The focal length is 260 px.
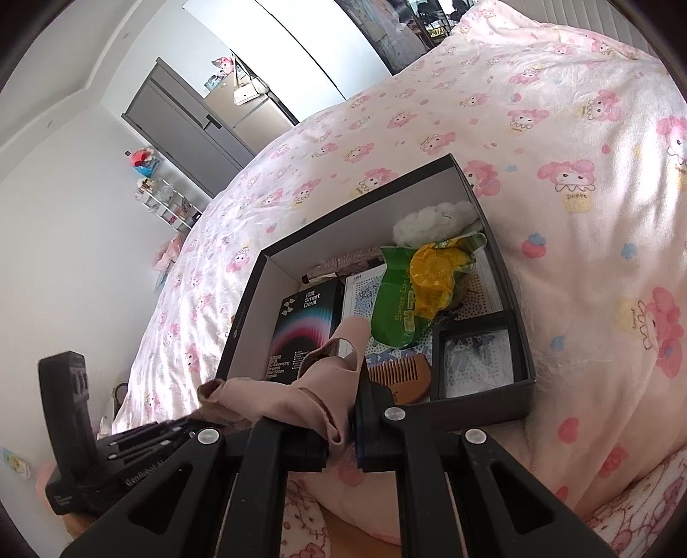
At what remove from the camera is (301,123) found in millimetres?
1025

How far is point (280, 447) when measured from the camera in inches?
2.49

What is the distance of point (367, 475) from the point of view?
0.689ft

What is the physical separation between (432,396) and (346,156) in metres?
0.61

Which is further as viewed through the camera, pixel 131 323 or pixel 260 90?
pixel 131 323

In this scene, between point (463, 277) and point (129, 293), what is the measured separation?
2542 millimetres

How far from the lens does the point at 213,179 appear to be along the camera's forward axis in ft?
8.38

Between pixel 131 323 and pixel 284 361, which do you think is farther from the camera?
pixel 131 323

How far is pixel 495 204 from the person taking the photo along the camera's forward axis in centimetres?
27.7

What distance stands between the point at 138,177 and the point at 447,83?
284.3 cm

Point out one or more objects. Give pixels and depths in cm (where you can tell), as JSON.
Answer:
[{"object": "white shelf rack", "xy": [171, 206], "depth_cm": 216.4}, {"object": "black Smart Devil package", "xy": [307, 330], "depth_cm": 32.1}, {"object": "comb", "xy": [396, 378], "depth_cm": 21.4}, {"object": "beige cloth", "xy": [300, 394], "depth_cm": 7.7}, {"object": "pink cartoon-print cover", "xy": [579, 214]}, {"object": "dark open box", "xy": [485, 407], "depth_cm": 12.8}]

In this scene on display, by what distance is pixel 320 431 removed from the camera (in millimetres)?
71

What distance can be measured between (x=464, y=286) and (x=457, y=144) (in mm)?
348

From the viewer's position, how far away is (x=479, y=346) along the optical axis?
0.19m

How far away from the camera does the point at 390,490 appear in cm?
19.0

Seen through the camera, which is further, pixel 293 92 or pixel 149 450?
pixel 293 92

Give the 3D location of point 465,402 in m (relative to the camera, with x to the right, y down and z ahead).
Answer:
(0.066, 0.057, 0.119)

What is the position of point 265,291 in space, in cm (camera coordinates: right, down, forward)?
(-10.8, -0.3, 37.4)
